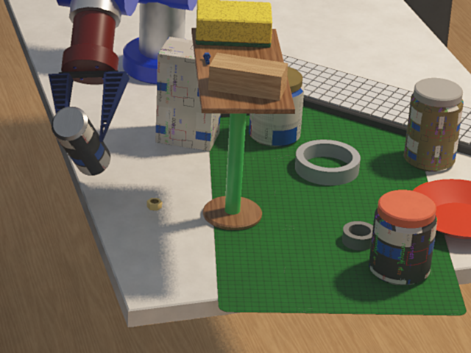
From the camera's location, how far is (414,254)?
205.5cm

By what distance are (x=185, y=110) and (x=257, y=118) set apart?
11.7 cm

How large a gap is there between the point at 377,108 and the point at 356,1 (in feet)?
1.509

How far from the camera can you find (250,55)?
83.75 inches

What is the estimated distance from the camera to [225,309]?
6.616 feet

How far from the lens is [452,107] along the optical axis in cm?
230.4

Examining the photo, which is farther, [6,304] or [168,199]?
[6,304]

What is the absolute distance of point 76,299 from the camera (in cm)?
343.2

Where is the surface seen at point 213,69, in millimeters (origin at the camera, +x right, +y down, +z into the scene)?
(-29, -141, 2014)

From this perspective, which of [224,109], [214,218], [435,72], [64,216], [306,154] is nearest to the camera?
[224,109]

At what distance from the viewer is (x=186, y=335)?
3336 mm

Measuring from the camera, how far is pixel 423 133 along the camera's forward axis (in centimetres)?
232.2

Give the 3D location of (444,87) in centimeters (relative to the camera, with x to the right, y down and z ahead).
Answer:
(31.7, -13.5, 232.4)

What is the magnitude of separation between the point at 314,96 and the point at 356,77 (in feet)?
0.364

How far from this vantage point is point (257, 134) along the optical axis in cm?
239.5

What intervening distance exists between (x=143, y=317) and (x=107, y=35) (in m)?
0.460

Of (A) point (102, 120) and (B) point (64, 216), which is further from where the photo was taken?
(B) point (64, 216)

